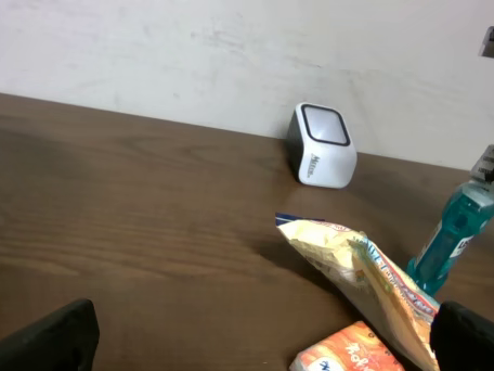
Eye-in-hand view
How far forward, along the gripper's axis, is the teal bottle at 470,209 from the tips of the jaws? 8.3 in more.
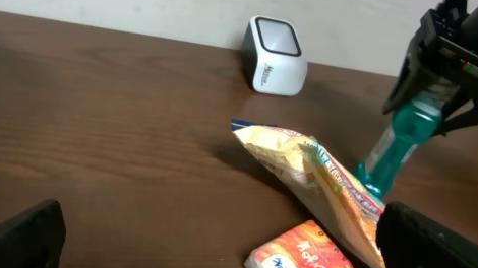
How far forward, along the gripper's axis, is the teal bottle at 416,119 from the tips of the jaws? 7.6 in more.
